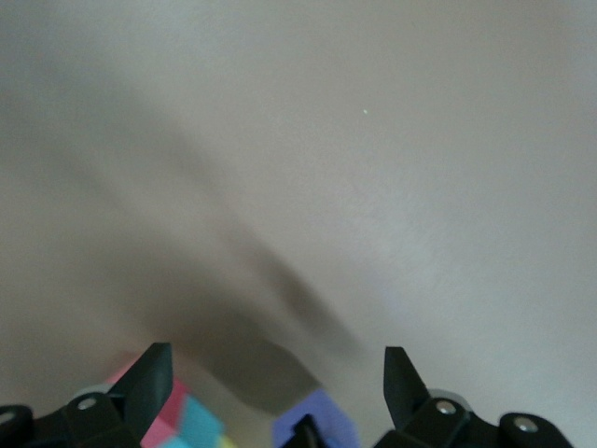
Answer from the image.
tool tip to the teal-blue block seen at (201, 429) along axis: 18.9 cm
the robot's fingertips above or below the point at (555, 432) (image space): Above
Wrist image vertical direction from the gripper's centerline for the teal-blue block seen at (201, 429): Down
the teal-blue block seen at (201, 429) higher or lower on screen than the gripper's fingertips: Lower
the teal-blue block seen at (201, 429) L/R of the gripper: Left
